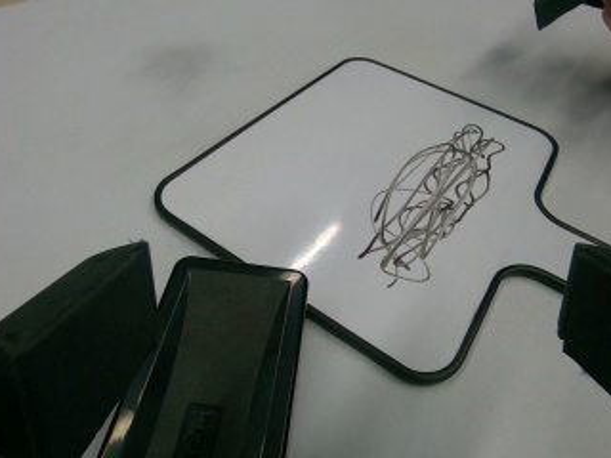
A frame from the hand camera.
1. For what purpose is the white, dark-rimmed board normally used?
It is normally used for writing or drawing with markers that can be wiped off.
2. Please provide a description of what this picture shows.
A white board with a dark rim and rounded corners bears a tangle of dark scribbled lines, with a glossy black object overlapping its edge and dark gripper fingers at the sides of the view.
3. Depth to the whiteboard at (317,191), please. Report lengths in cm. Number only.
22
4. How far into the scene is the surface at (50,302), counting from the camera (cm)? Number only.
7
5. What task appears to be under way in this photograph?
The task appears to be wiping scribbled marks off a white board.
